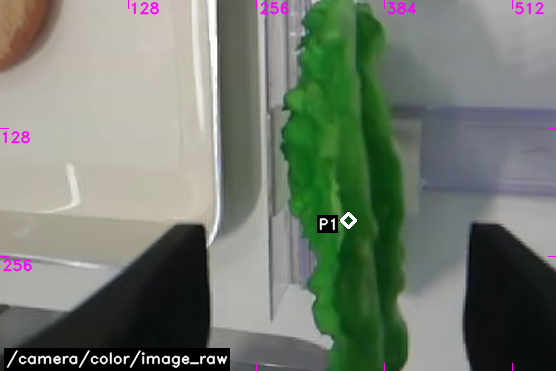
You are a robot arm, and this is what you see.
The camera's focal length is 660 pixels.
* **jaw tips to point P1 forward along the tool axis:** 40 mm
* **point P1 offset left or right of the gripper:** right 3 mm
